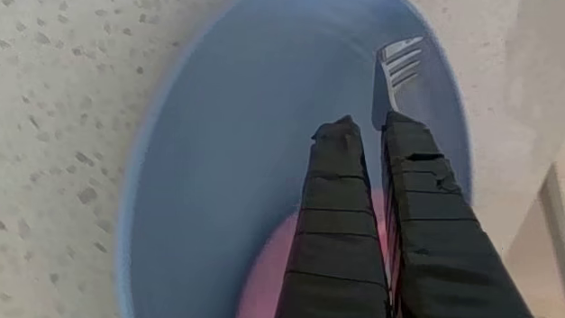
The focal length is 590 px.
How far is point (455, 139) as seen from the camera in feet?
0.92

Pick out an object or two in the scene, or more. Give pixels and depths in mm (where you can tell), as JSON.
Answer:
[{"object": "silver fork", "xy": [402, 68]}, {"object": "blue plate", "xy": [241, 139], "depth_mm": 211}, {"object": "pink bowl", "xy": [263, 308]}]

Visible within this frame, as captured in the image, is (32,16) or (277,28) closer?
(32,16)

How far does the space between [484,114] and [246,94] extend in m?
0.20

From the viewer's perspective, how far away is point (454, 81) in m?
0.27

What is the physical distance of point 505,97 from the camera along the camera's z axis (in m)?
0.38

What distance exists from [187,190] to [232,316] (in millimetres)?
51

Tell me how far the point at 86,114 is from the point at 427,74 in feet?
0.49

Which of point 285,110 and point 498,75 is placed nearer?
point 285,110

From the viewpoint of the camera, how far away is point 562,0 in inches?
17.33

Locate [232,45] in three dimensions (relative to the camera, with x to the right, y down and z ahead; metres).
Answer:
(-0.017, -0.038, 0.198)

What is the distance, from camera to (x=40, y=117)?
17.0 cm

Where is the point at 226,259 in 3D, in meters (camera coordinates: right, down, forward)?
(-0.020, 0.036, 0.209)

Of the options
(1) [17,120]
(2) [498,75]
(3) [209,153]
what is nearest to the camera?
(1) [17,120]

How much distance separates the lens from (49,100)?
0.562ft

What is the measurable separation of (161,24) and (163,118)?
1.64 inches

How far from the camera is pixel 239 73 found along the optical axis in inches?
8.07

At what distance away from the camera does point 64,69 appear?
174 millimetres
